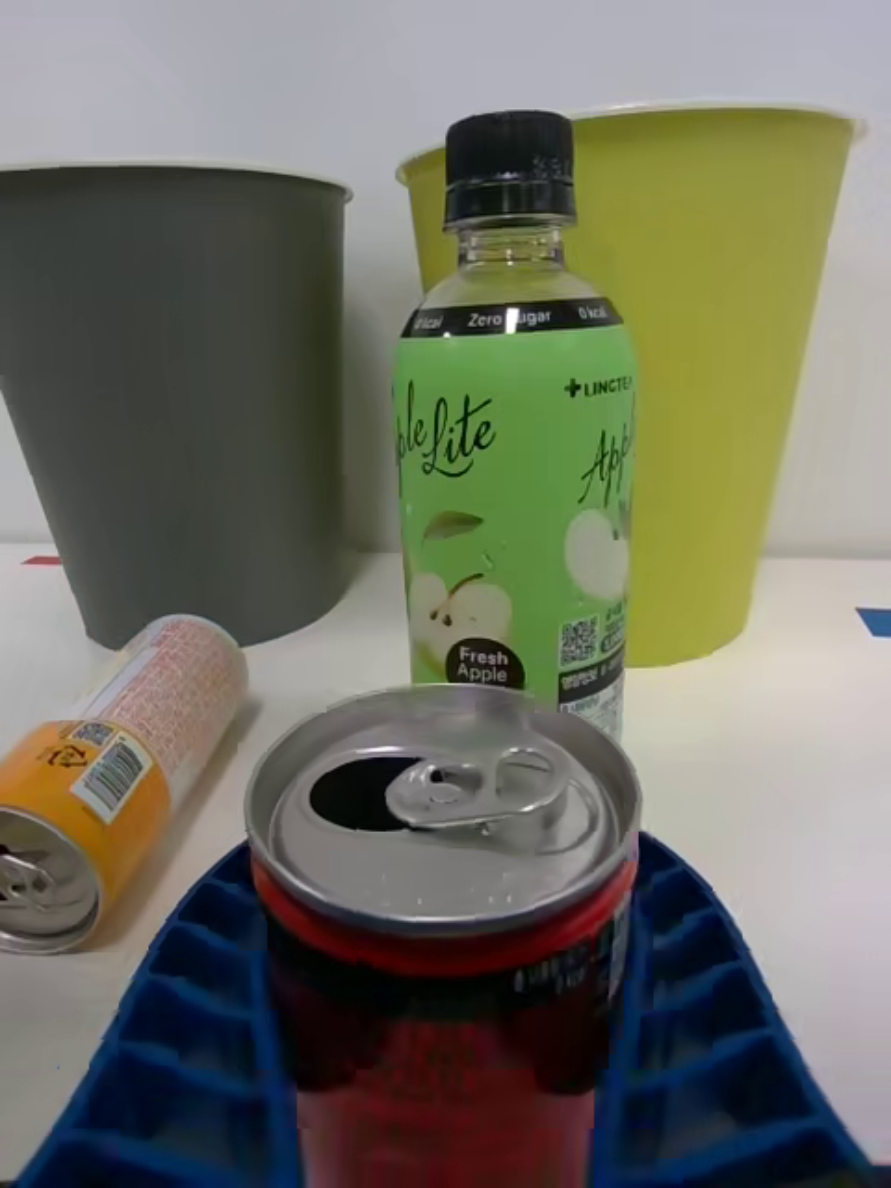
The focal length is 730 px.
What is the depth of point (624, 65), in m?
0.394
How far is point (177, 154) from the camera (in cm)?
45.3
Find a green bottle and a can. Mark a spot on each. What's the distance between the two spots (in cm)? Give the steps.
Green bottle: at (515, 405), depth ≈ 16.1 cm
Can: at (75, 813), depth ≈ 19.9 cm
Gap across the image ≈ 15.5 cm
Depth gap = 19.9 - 16.1 = 3.8 cm
Straight-line distance = sqrt(gap across the image^2 + depth gap^2) = sqrt(15.5^2 + 3.8^2) = 16.0 cm
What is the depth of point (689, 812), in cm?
25.5
